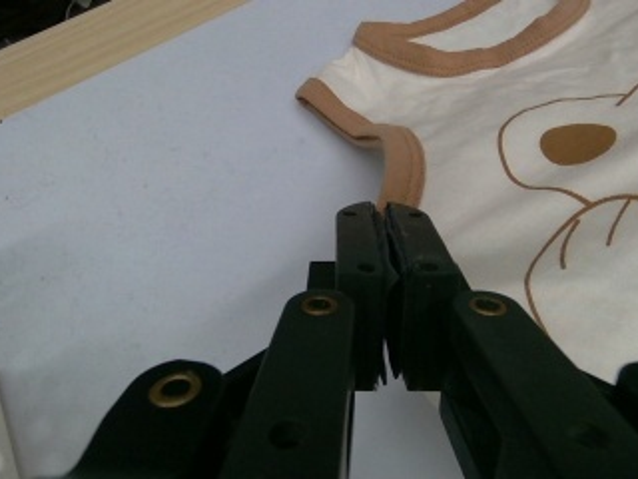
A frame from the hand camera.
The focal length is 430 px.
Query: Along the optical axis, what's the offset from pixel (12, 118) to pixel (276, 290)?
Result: Estimated -2.6 inches.
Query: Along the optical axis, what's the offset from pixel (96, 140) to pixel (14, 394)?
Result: Estimated -2.2 inches.
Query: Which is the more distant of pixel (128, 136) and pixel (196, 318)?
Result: Pixel (128, 136) sits farther back.
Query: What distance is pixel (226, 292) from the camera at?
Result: The camera is 6.7 inches from pixel (226, 292).
